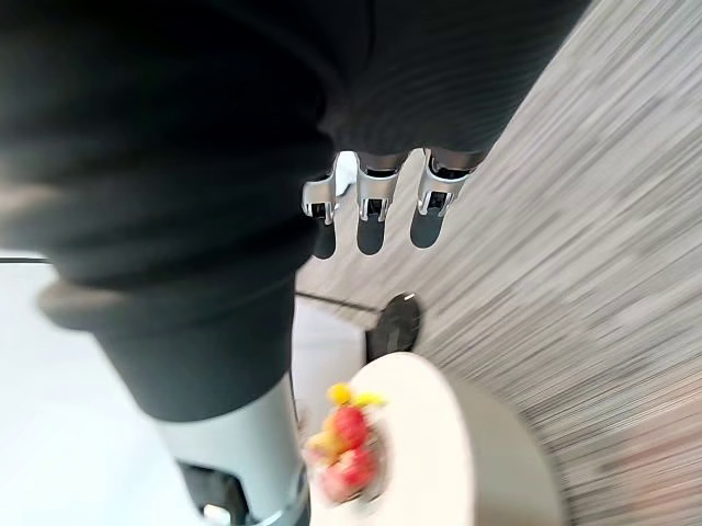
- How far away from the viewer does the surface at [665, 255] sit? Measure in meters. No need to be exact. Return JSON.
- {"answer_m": 0.63}
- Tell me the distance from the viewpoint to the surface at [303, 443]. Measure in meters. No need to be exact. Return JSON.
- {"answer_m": 1.07}
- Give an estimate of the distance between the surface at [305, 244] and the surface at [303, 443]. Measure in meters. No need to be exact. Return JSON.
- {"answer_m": 1.15}
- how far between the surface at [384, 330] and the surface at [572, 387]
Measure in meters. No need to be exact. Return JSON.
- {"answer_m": 0.82}
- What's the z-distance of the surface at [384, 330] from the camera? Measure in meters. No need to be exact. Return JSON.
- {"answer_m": 1.46}
